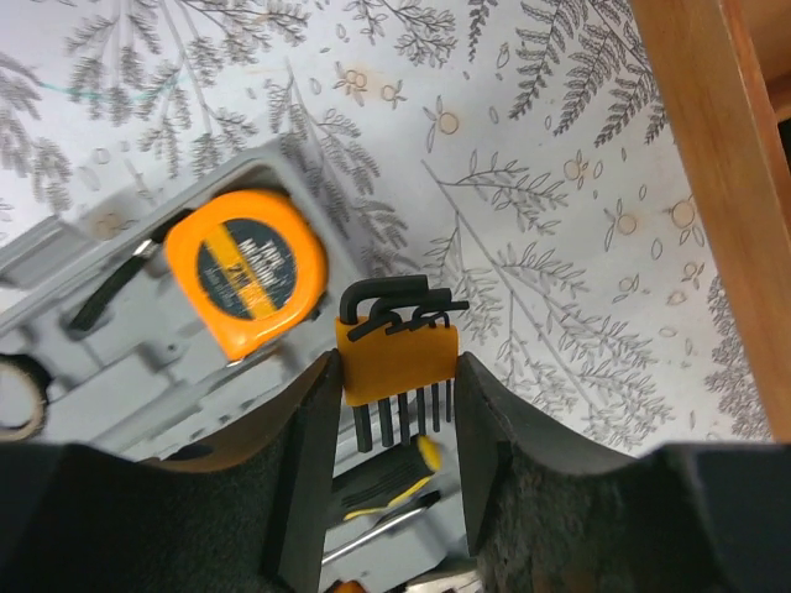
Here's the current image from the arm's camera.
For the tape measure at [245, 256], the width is fifty-seven millimetres.
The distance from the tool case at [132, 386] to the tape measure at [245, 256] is eighty-three millimetres.
